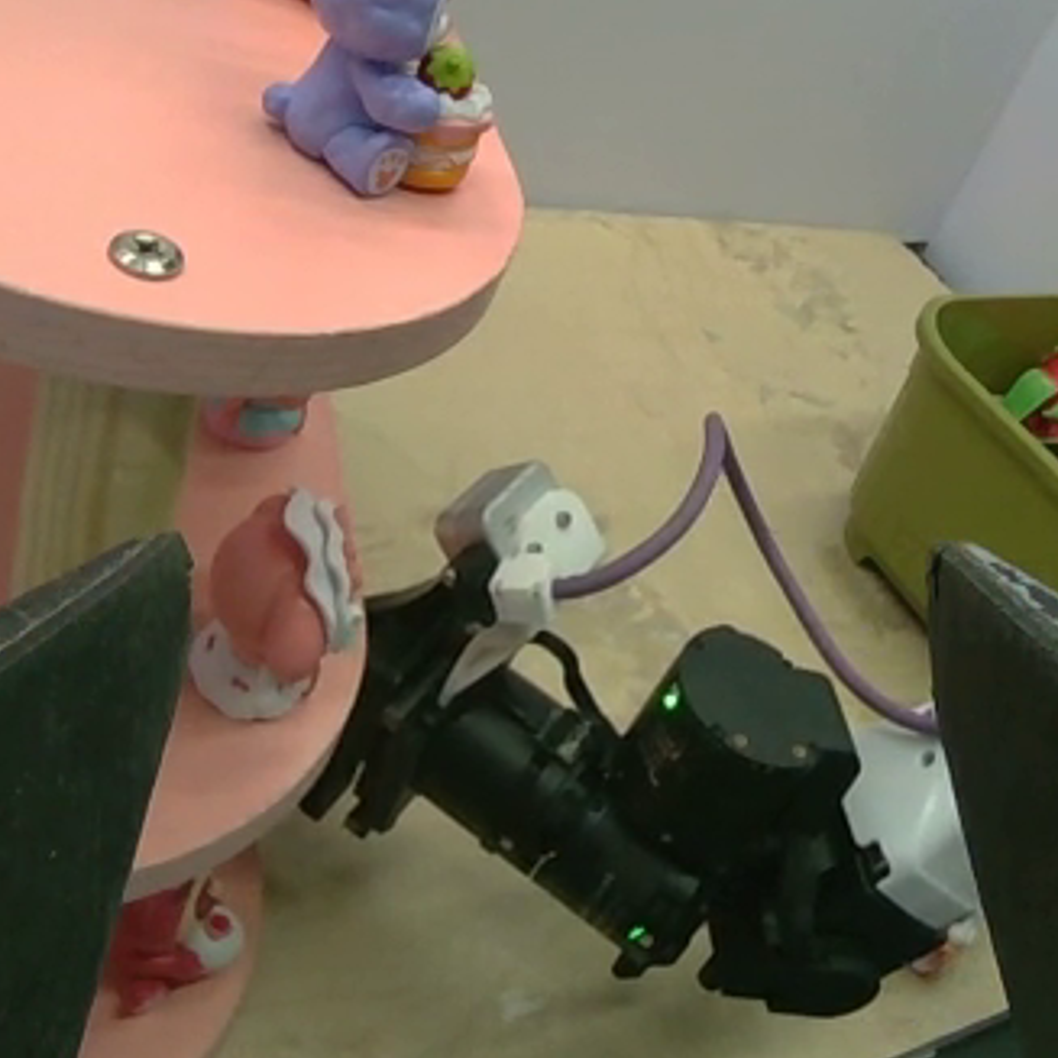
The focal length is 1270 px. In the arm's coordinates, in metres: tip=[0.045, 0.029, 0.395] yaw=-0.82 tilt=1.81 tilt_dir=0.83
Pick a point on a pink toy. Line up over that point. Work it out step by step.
Pink toy: at (289, 590)
Spot straight below the gripper: (466, 766)
Offset right in the image ≈ -0.030 m
Offset up in the image ≈ 0.129 m
Image right, in the arm's axes = (cos(yaw), sin(yaw)) = (cos(-0.82), sin(-0.82)) = (0.682, -0.731)
Image up, in the arm's axes = (-sin(yaw), cos(yaw)) = (0.731, 0.682)
Move = offset right · image right + offset up · image up = -0.030 · (0.682, -0.731) + 0.129 · (0.731, 0.682) = (0.074, 0.110) m
New position = tip + move = (0.045, 0.029) + (0.074, 0.110) = (0.119, 0.139) m
Length of the move = √(0.074² + 0.110²) = 0.133 m
Lined up before the move (within 0.02 m)? 0.133 ≥ 0.02, so no
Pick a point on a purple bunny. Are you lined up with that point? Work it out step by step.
Purple bunny: at (354, 111)
Spot straight below the gripper: (466, 766)
Offset right in the image ≈ -0.043 m
Offset up in the image ≈ 0.148 m
Image right, in the arm's axes = (cos(yaw), sin(yaw)) = (cos(-0.82), sin(-0.82)) = (0.682, -0.731)
Image up, in the arm's axes = (-sin(yaw), cos(yaw)) = (0.731, 0.682)
Move = offset right · image right + offset up · image up = -0.043 · (0.682, -0.731) + 0.148 · (0.731, 0.682) = (0.079, 0.132) m
New position = tip + move = (0.045, 0.029) + (0.079, 0.132) = (0.124, 0.161) m
Length of the move = √(0.079² + 0.132²) = 0.154 m
Lined up (within 0.02 m)? 0.154 ≥ 0.02, so no
